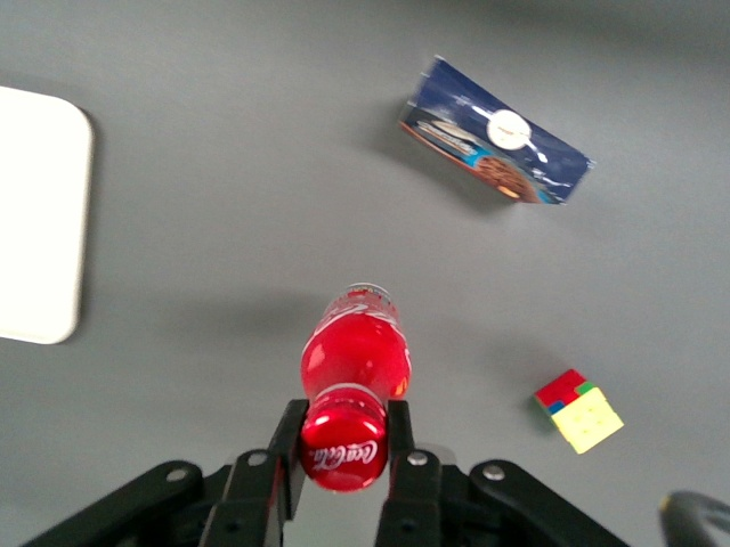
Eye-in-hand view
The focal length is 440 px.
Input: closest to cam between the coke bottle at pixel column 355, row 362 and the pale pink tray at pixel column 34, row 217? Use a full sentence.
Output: Of the coke bottle at pixel column 355, row 362 and the pale pink tray at pixel column 34, row 217, the lower depth value goes to the coke bottle.
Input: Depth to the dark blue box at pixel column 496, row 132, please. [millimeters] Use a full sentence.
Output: The dark blue box at pixel column 496, row 132 appears at a camera distance of 349 millimeters.
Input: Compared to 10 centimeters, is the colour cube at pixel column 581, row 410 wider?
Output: No
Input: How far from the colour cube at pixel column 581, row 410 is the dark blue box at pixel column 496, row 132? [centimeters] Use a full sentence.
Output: The vector from the dark blue box at pixel column 496, row 132 to the colour cube at pixel column 581, row 410 has a length of 30.8 centimeters.
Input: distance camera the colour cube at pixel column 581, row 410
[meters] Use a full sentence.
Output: In camera coordinates, the colour cube at pixel column 581, row 410 has a depth of 0.463 meters.
